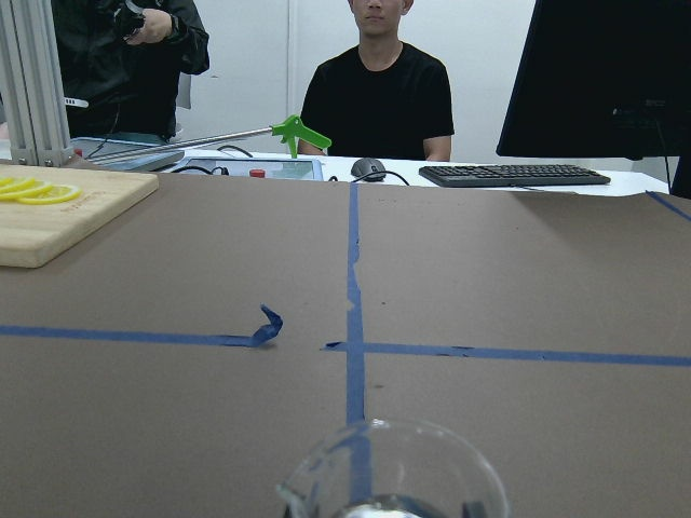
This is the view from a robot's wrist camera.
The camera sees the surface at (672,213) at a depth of 619 mm.
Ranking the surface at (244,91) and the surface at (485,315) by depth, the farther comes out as the surface at (244,91).
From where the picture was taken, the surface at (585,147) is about 756 mm away.
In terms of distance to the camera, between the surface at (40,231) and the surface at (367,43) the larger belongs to the surface at (367,43).
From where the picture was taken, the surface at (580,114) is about 724 mm away.
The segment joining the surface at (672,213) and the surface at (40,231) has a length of 687 mm.
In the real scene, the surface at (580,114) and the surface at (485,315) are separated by 511 mm, point to point.
